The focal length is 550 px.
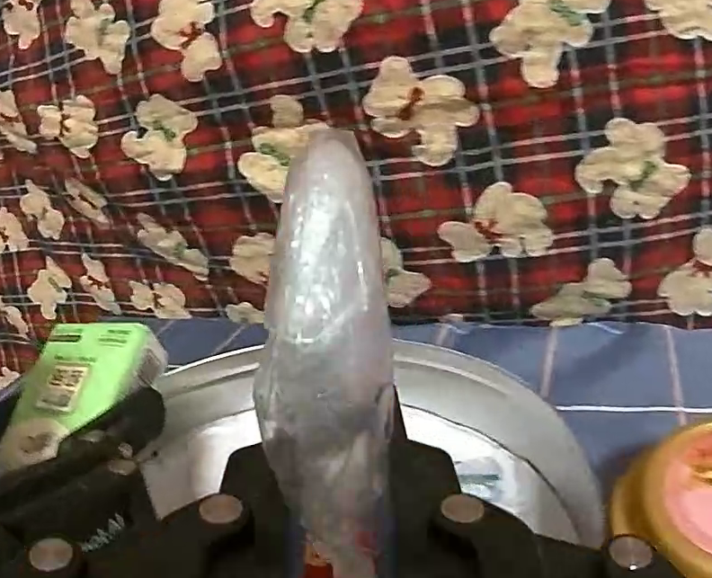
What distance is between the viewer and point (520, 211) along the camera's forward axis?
36.0 centimetres

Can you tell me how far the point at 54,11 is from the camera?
0.387 metres

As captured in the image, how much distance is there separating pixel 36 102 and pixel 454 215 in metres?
0.389

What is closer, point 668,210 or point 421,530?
point 421,530

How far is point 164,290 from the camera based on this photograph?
0.537 m

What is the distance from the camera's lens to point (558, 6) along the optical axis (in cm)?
28.5

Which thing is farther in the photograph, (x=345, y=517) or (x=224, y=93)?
(x=224, y=93)

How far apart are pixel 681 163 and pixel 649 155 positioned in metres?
0.025

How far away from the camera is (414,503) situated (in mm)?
86

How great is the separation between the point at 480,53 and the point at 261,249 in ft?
0.763

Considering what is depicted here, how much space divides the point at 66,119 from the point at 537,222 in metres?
0.403

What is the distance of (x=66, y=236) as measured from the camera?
55.2 centimetres

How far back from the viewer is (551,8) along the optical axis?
286 millimetres

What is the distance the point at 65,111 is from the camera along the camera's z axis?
42.8cm

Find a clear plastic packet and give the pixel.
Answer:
(327, 324)

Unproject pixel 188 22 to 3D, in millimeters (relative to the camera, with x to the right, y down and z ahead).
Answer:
(-122, -194, 358)

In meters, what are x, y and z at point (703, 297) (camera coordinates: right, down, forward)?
(0.264, 0.009, 0.361)

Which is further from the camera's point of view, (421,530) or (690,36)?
(690,36)
